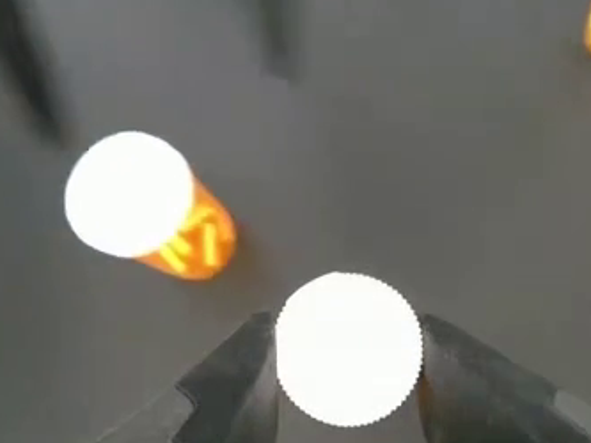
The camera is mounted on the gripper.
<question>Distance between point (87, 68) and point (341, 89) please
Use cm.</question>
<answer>14 cm</answer>
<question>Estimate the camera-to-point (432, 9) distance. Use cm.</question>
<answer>28 cm</answer>
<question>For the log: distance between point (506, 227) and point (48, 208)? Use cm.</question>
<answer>22 cm</answer>
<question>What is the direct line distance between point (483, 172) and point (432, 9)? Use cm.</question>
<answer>9 cm</answer>
